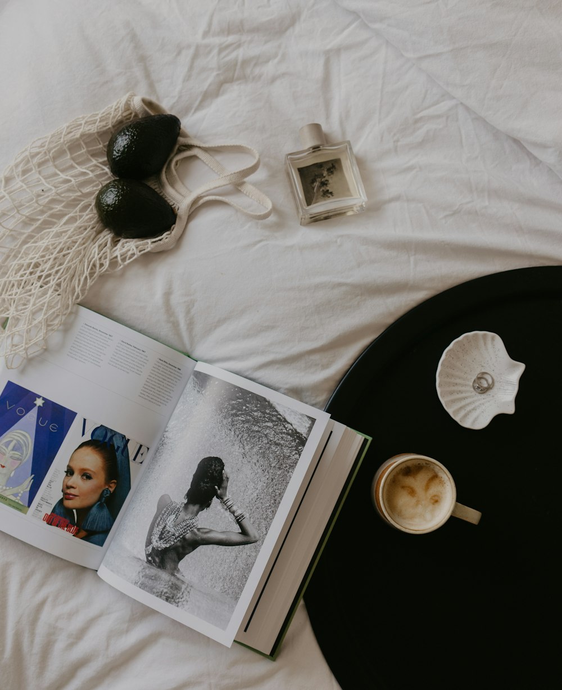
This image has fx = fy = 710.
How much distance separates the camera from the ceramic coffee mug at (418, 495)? 29.0 inches
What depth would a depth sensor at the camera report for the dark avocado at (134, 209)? 30.6 inches
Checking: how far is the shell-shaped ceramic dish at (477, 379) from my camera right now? 30.4 inches
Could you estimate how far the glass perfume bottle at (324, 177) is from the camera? 32.2 inches
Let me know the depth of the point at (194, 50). 32.5 inches
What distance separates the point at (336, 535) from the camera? 29.7 inches
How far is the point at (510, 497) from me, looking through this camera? 29.8 inches
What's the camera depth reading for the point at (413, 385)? 30.3 inches
